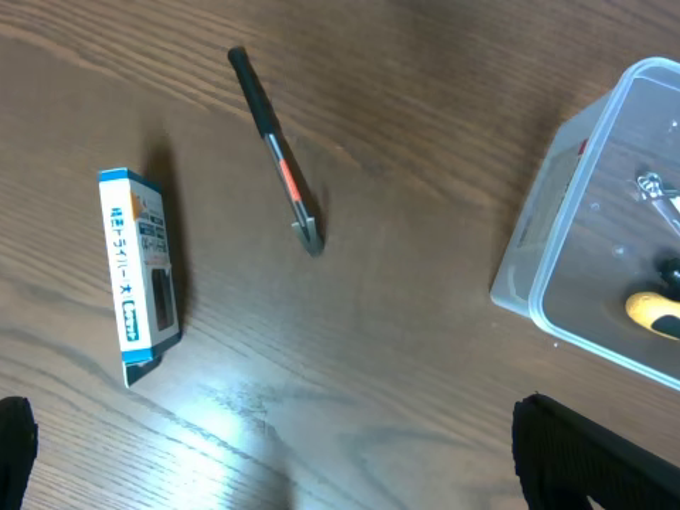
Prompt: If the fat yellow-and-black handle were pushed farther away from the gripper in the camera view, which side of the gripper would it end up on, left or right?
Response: right

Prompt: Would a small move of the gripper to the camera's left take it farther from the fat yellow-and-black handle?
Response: yes

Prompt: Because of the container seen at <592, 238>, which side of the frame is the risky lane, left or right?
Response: right

